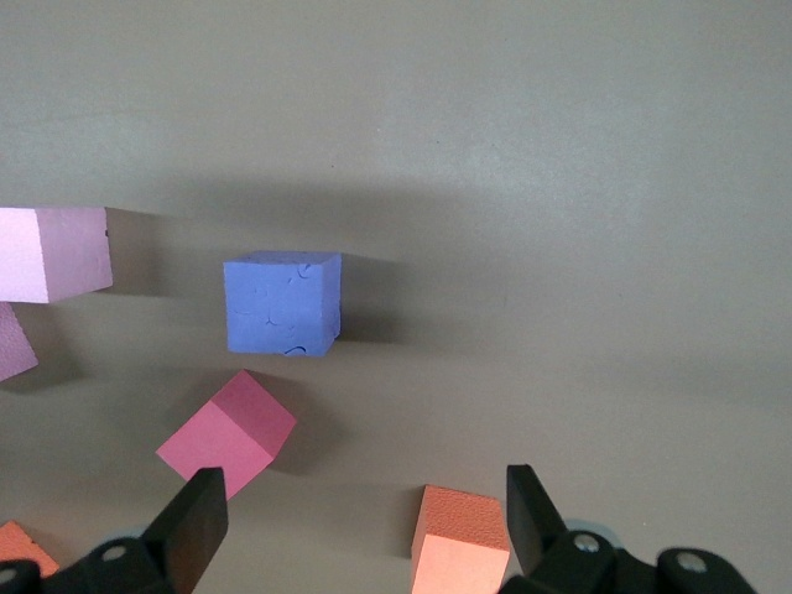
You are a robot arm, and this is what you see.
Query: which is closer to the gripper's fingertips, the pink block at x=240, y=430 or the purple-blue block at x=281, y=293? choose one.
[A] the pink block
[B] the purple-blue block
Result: [B]
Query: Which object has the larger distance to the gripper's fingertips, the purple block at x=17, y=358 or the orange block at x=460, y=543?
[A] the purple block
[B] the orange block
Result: [A]
